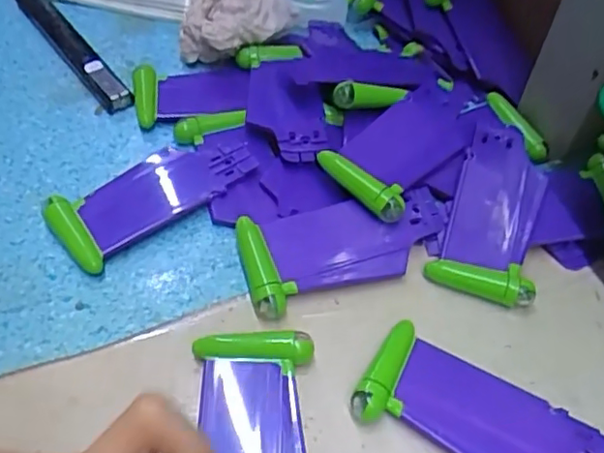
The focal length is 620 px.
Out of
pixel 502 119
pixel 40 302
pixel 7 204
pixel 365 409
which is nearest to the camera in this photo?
pixel 365 409

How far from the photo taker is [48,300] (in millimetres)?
247

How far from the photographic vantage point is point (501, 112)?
31.3 cm

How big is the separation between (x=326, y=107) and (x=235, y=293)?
113 mm

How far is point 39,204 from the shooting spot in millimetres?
277

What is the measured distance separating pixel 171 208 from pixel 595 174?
193 mm

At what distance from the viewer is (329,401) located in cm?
22.7

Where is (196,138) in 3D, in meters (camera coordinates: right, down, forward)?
(-0.052, -0.043, 0.300)

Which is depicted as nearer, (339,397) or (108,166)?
(339,397)

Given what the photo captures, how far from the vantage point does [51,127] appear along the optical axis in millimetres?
309

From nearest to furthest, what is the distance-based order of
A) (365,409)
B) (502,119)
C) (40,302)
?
(365,409)
(40,302)
(502,119)

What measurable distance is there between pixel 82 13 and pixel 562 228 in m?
0.298

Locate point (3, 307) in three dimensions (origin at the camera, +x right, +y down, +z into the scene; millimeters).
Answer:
(-118, 32, 244)

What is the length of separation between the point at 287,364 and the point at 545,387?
9.9 centimetres

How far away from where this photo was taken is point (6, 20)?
0.357 m

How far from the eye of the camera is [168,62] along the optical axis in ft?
1.127

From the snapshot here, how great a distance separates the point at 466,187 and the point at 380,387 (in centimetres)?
10.8

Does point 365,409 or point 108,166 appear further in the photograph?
point 108,166

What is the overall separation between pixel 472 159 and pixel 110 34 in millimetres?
222

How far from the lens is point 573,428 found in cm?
22.2

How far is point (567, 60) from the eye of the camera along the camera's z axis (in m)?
0.306

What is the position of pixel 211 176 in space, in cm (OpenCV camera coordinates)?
(-4.1, -2.3, 27.9)
